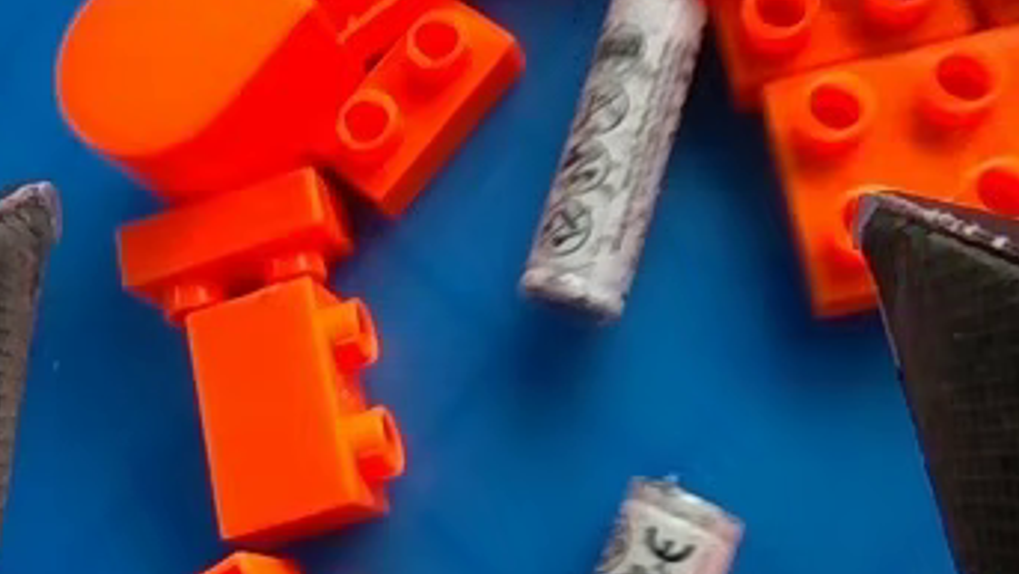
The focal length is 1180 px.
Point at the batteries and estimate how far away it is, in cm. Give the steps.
Pixel: (610, 147)
Endpoints: (572, 127), (665, 157)
Size in the image = √((665 − 572)² + (157 − 127)²) = 98 px
Physical size ≈ 1.3 cm
Depth = focal length × physical size / size in the image = 1180 × 1.3 / 98 = 15.7 cm
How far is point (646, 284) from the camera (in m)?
0.156
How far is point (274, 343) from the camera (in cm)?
15.4
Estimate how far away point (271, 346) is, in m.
0.154
